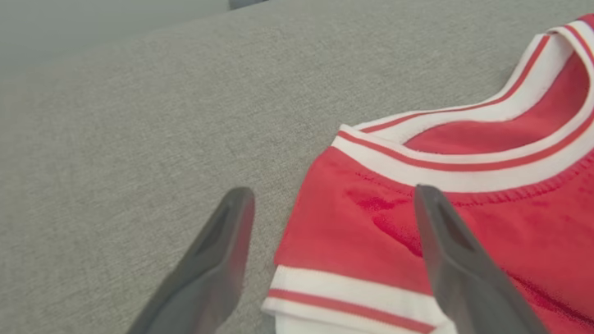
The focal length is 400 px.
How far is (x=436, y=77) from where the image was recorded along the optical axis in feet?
0.748

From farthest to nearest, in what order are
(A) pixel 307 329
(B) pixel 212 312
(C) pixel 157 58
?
(C) pixel 157 58
(A) pixel 307 329
(B) pixel 212 312

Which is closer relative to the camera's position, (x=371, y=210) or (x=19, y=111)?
(x=371, y=210)

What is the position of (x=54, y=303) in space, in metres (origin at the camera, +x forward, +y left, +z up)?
(0.154, 0.088, -0.050)

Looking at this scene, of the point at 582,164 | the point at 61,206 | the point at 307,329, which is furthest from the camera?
the point at 61,206

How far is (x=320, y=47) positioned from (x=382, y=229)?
14.5cm

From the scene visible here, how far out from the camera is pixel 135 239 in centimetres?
16.9

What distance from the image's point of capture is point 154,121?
0.710 feet

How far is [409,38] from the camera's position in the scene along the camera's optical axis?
0.844 ft

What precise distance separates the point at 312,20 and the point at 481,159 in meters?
0.169

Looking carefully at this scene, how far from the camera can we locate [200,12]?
57.2cm

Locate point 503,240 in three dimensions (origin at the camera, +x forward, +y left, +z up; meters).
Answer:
(0.146, -0.079, -0.028)

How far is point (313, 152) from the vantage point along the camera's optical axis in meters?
0.194

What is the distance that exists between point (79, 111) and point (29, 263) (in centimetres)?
9.3

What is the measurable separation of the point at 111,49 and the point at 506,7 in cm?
27.9

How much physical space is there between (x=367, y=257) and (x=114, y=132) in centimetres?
14.5

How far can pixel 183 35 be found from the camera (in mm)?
281

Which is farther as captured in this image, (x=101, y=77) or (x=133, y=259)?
(x=101, y=77)

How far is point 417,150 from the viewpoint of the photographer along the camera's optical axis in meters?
0.177

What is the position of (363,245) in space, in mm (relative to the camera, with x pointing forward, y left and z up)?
(144, -24, -29)

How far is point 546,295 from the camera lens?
0.423 ft

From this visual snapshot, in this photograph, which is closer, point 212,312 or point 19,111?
point 212,312

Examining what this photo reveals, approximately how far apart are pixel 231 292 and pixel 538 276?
0.106 meters
